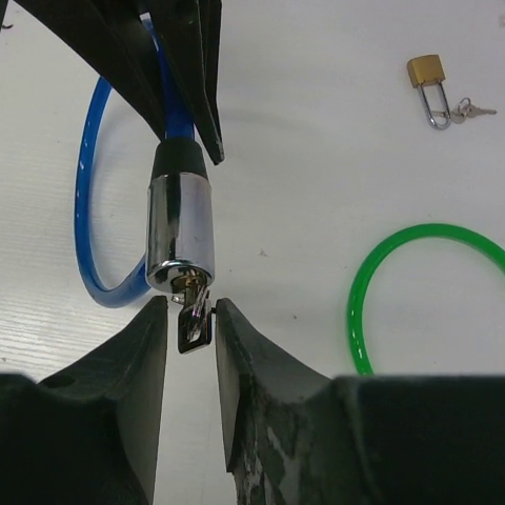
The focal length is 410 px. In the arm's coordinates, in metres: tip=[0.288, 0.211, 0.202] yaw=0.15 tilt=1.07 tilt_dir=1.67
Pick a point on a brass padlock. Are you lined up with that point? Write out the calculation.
Brass padlock: pixel (426, 73)
Going straight down, the gripper lands at: (191, 308)
Gap right in the image ~ 0.238 m
Gap up in the image ~ 0.238 m
Image right, in the arm's axes = (cos(yaw), sin(yaw)) = (cos(0.15), sin(0.15)) = (0.989, 0.149)
Image up, in the arm's axes = (-sin(yaw), cos(yaw)) = (-0.149, 0.989)
Move = gap right * image right + gap up * image up = 0.238 * (0.989, 0.149) + 0.238 * (-0.149, 0.989) = (0.200, 0.271) m
Target = tip + move = (0.288, 0.211) + (0.200, 0.271) = (0.488, 0.482) m
Distance to move = sqrt(0.200**2 + 0.271**2) = 0.337 m
Lined up (within 0.02 m)? 0.337 >= 0.02, so no
